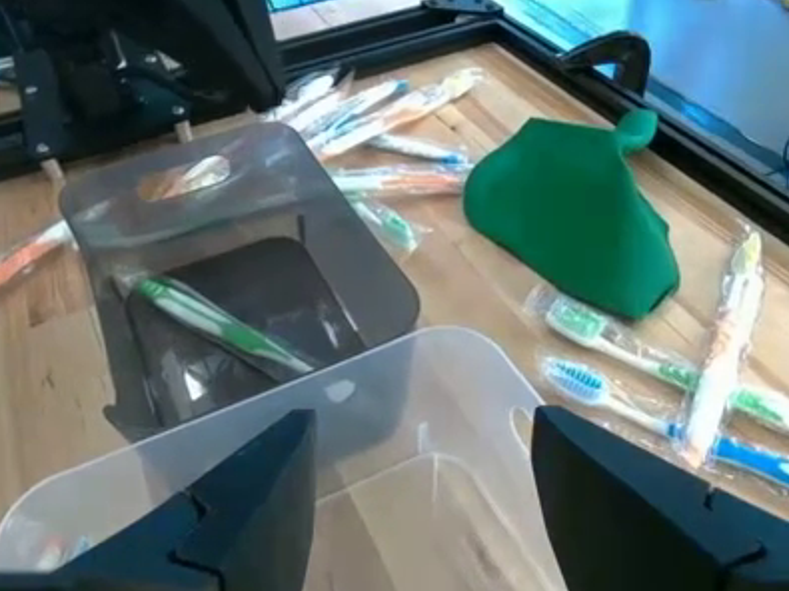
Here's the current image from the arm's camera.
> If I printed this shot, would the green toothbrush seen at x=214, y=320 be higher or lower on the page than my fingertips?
higher
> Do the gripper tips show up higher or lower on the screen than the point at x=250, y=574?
higher
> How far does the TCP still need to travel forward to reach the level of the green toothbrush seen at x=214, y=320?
0.250 m
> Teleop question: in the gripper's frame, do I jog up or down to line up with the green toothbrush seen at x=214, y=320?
down
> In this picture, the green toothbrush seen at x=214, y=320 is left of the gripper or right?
left
